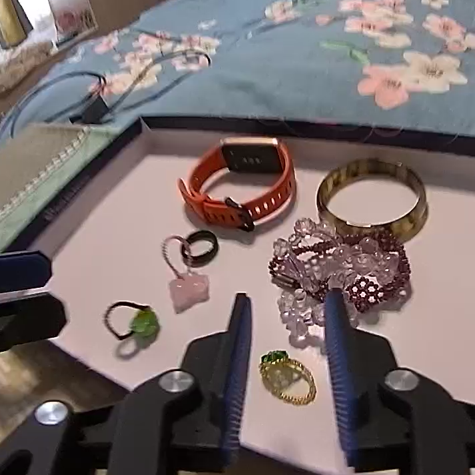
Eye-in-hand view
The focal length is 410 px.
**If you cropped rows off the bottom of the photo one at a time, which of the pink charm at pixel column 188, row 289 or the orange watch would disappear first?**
The pink charm

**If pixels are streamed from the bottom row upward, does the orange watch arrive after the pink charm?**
Yes

